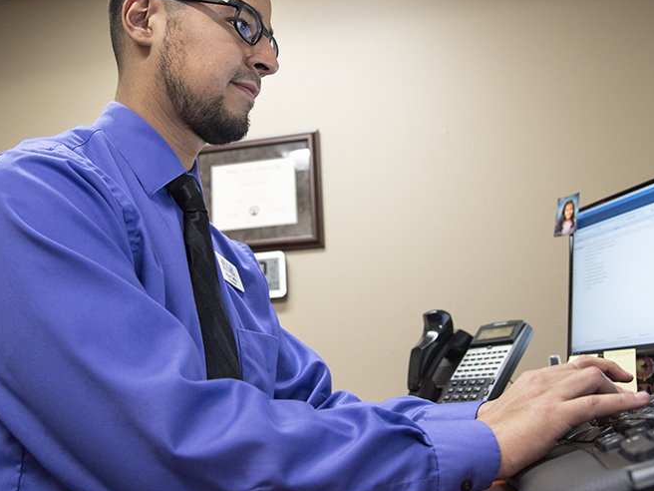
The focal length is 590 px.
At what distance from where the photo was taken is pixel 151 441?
49cm

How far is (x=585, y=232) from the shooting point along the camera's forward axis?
126cm

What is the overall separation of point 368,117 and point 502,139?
45 centimetres

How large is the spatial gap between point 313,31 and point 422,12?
39 cm

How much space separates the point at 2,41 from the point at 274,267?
1.57 m

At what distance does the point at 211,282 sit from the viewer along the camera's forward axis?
787 mm

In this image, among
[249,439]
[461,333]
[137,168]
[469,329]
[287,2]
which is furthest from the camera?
[287,2]

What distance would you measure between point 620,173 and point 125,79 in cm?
143

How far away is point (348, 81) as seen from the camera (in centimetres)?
202

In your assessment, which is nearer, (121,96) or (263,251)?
(121,96)

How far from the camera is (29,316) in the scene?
0.54 meters

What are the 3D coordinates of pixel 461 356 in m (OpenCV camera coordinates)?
(0.32, 0.27, 1.44)

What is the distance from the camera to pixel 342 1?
2072 mm

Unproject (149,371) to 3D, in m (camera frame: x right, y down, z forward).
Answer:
(-0.16, 0.11, 0.53)

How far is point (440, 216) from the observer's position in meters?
1.87

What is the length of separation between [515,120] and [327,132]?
2.04 feet

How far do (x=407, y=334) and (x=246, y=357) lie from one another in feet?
3.45

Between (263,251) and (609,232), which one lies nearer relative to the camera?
(609,232)

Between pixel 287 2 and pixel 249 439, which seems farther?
pixel 287 2

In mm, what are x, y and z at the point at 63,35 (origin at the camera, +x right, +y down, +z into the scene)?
(-1073, -854, 2318)

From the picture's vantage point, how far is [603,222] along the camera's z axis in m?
1.20

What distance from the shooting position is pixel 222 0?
1011mm

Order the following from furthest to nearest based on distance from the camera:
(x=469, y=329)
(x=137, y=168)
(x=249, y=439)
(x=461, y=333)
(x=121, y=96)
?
(x=469, y=329) > (x=461, y=333) > (x=121, y=96) > (x=137, y=168) > (x=249, y=439)
